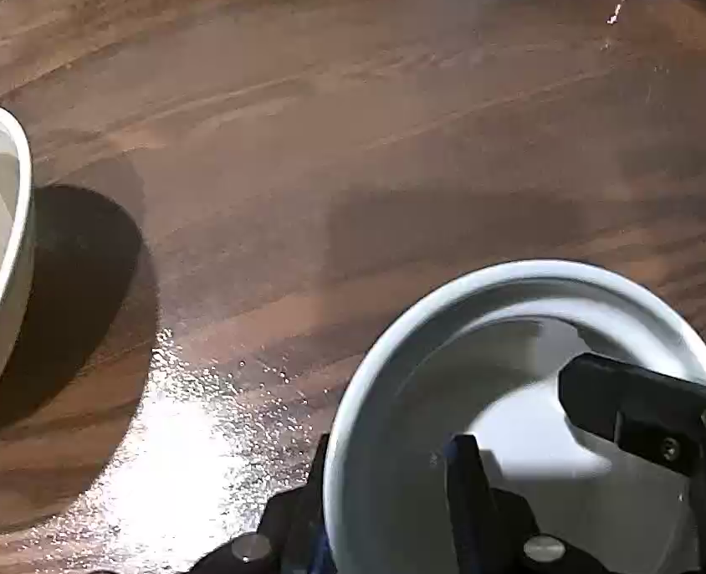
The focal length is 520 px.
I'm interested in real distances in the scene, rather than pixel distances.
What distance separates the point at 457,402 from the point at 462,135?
0.406 feet

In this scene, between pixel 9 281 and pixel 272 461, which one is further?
pixel 272 461

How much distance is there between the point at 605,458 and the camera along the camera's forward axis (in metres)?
0.110

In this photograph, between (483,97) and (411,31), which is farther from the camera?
(411,31)

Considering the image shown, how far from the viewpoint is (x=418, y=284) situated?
0.168 m

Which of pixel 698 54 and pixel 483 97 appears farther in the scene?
pixel 698 54

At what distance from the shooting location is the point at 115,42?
238 millimetres

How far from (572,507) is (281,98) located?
18.8cm

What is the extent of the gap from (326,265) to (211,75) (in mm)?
118

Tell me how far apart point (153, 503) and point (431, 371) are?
9.6cm

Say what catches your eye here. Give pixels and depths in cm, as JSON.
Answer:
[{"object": "wooden table", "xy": [361, 109], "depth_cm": 20.5}, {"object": "small bowl", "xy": [511, 445], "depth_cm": 11.4}]

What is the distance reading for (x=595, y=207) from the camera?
182 mm

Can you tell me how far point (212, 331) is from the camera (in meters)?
0.162

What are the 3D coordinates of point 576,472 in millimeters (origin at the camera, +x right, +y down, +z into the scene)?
(54, 45, 110)

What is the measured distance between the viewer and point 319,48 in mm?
225

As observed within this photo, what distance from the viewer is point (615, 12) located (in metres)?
0.252

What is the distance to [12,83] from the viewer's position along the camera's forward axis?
0.759 feet

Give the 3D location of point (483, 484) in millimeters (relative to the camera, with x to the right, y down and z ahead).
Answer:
(24, 36, 87)
